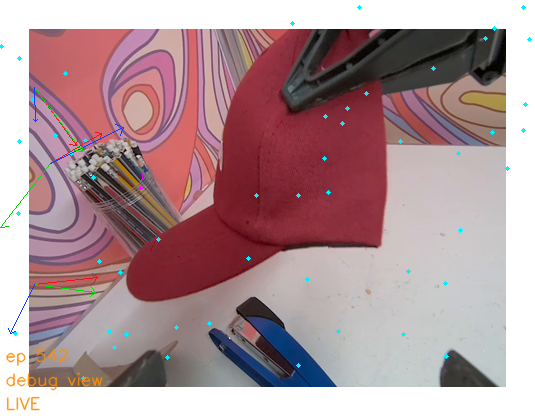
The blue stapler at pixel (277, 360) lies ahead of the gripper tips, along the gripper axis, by 124 millimetres.
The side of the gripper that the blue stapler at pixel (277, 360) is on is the left.
